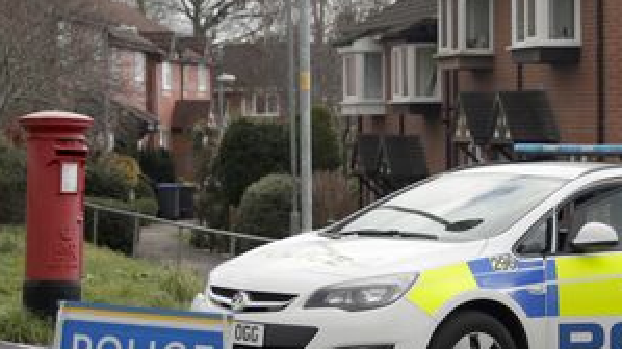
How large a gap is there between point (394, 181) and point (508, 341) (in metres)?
30.6

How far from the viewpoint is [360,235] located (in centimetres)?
1067

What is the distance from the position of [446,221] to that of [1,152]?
17.1 meters

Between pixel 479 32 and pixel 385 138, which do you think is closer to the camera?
pixel 479 32

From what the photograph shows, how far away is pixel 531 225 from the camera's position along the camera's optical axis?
398 inches

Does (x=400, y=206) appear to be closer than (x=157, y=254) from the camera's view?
Yes

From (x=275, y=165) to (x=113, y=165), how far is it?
602 centimetres

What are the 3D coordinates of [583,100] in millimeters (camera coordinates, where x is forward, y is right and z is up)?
(28918, 4518, 1224)

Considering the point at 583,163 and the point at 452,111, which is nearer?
the point at 583,163

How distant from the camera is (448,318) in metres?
9.55

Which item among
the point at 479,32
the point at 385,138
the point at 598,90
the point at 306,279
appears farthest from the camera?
the point at 385,138

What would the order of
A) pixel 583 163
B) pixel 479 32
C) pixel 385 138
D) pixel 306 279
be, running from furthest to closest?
pixel 385 138, pixel 479 32, pixel 583 163, pixel 306 279

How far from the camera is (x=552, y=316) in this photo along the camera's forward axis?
997cm

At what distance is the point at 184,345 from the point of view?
7.92 metres

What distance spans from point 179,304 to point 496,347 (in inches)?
354

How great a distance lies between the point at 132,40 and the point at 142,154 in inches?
182

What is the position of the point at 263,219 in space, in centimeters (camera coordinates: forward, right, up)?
(4002, -109, -102)

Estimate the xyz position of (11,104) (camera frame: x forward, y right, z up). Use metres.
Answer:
(39.41, -6.74, 1.57)

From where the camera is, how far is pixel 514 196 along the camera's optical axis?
10514 millimetres

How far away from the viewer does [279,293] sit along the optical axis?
954cm

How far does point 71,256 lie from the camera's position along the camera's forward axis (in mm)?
13483

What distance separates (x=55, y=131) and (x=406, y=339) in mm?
4748

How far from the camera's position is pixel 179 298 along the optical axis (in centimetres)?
1865
